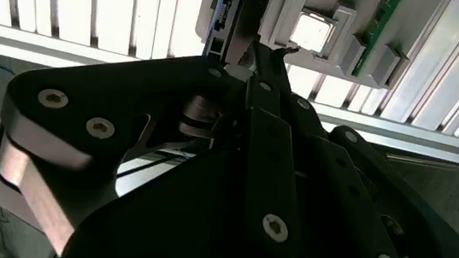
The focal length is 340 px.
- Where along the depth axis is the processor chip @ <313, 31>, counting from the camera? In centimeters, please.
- I'd estimate 30.9 cm.
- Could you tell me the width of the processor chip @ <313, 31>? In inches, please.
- Best guess: 1.2 in.
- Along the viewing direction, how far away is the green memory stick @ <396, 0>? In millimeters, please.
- About 276 mm.
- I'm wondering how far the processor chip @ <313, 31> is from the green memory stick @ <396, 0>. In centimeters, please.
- Roughly 7.2 cm.
